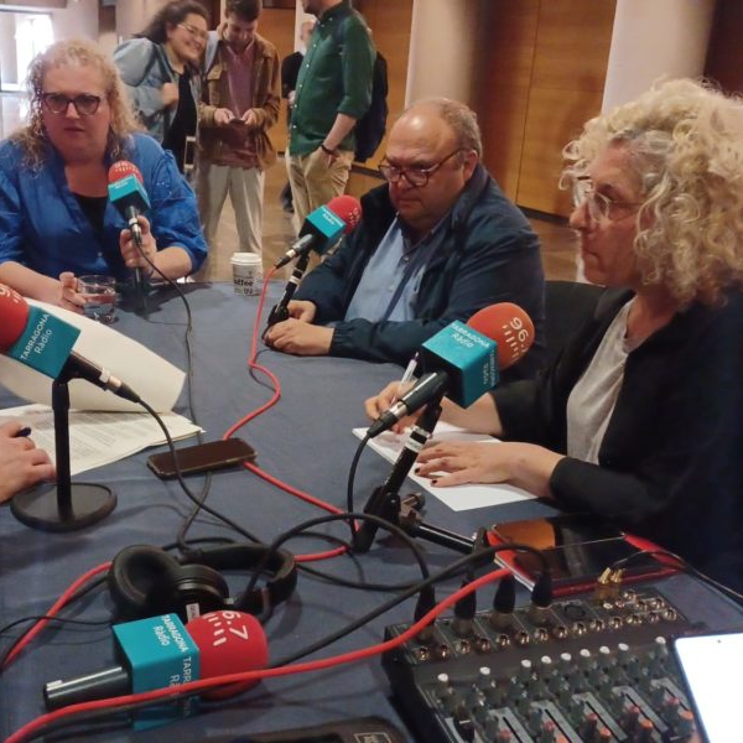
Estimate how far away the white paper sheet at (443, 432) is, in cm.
130.1
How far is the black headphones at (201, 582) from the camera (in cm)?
95.0
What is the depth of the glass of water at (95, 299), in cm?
208.4
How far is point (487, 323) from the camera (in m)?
1.057
